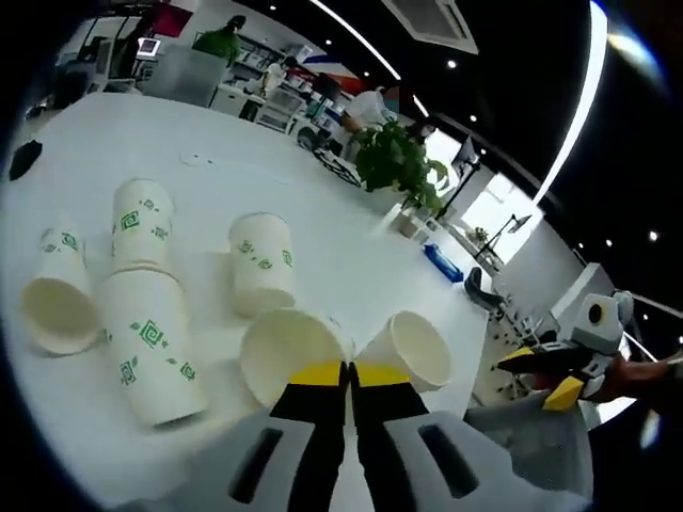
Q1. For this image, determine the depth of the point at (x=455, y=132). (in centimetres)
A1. 436.8

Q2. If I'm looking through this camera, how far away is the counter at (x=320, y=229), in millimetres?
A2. 425

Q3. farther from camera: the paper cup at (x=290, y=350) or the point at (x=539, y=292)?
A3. point at (x=539, y=292)

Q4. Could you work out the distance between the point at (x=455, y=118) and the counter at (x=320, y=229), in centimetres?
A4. 544.8

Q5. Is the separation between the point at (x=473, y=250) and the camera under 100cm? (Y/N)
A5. N

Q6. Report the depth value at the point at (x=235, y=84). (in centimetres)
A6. 288.6

